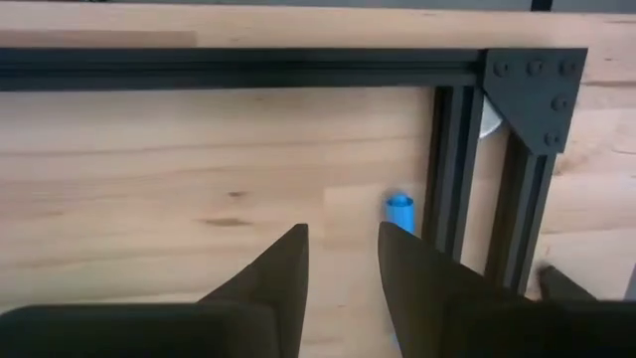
farther from camera (the spot at (493, 200) vs the spot at (238, 16)):
The spot at (493, 200).
the spot at (323, 223) distance from lens:
22.0 centimetres.
camera-to-spot at (247, 142) distance:
19.9 centimetres.
farther object (the spot at (581, 22) | the spot at (157, 45)):
The spot at (581, 22).
Distance (the spot at (157, 45), the spot at (238, 16)):
4.6 centimetres.
the spot at (141, 256) observed depth:
20.7 centimetres.
